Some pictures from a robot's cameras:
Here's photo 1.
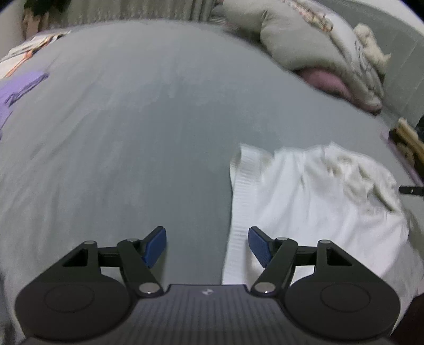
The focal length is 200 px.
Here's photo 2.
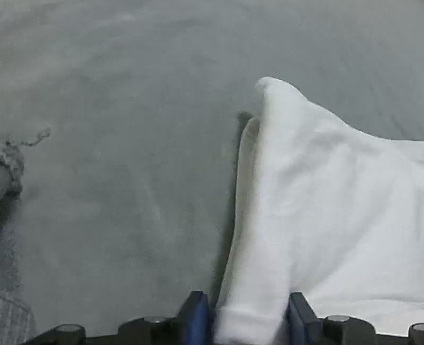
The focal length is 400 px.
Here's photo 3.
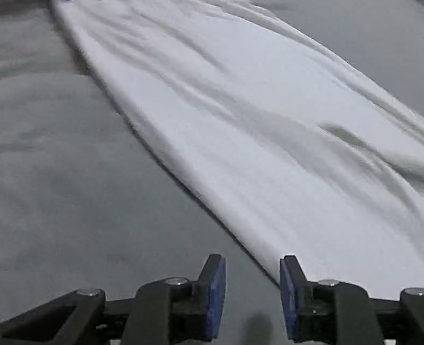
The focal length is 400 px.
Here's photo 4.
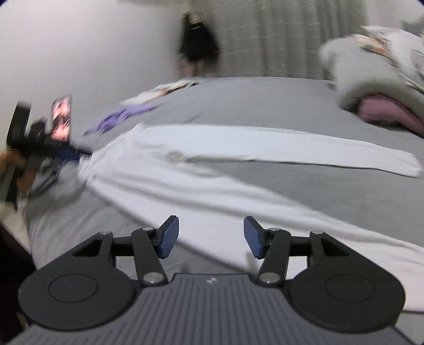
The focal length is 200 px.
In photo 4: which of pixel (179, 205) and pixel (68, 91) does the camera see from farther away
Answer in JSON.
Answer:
{"value": "pixel (68, 91)"}
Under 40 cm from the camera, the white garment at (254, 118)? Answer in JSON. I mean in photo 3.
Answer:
{"value": true}
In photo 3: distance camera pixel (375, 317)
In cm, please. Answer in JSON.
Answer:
{"value_cm": 7.8}
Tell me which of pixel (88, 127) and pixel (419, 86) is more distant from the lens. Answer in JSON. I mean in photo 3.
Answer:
{"value": "pixel (419, 86)"}
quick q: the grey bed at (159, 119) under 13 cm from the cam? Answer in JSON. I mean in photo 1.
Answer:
{"value": false}
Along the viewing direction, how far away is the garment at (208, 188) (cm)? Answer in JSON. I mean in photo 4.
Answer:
{"value_cm": 26.7}
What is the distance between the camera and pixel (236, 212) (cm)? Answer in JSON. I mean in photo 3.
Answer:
{"value_cm": 22.1}
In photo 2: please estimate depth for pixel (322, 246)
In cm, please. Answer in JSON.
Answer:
{"value_cm": 17.5}
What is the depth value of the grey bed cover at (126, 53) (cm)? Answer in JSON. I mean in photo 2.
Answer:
{"value_cm": 22.1}
